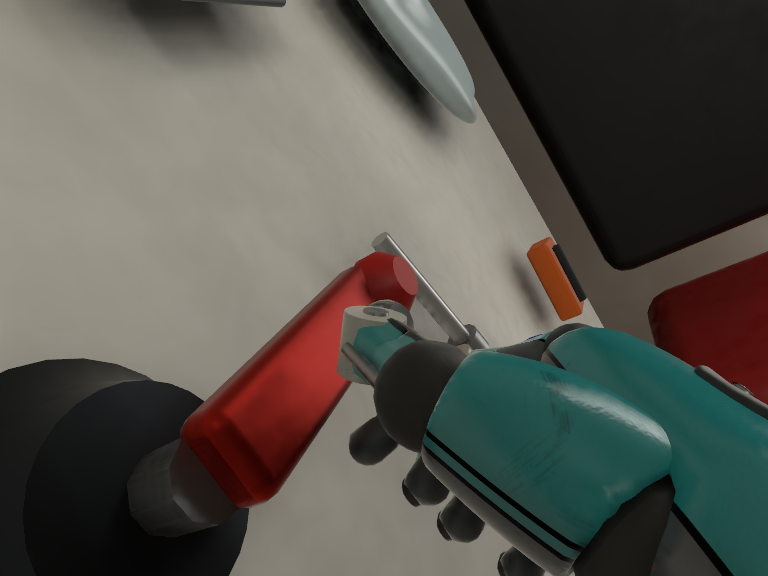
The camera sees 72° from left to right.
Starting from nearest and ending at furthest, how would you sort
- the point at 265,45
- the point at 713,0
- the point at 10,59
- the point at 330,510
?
the point at 10,59, the point at 330,510, the point at 265,45, the point at 713,0

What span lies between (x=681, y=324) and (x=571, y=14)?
809 mm

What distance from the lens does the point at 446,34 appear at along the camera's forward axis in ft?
1.742

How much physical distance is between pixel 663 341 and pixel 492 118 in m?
1.326

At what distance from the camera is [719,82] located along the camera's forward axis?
1070mm

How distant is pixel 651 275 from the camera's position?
2406 millimetres

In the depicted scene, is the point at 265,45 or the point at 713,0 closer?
the point at 265,45

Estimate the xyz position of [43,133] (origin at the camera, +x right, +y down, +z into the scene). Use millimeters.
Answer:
(-119, -54, 183)

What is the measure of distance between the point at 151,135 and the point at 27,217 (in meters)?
0.074

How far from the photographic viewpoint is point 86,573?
8.2cm

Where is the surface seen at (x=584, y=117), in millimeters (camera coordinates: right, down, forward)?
(447, -381, 1171)

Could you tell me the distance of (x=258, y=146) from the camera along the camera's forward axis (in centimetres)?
28.6

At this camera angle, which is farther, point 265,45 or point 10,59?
point 265,45

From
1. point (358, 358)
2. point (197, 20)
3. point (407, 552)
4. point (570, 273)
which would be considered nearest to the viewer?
point (358, 358)

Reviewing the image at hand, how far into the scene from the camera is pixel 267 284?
246mm

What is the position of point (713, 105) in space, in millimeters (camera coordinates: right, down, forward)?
(684, -379, 1090)

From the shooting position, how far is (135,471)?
0.091m

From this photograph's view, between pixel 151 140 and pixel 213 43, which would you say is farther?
pixel 213 43

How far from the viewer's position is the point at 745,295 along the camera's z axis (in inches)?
51.61

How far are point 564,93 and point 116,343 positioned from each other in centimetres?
119.2

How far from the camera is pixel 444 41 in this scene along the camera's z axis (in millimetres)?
514

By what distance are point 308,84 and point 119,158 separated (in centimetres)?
19.3
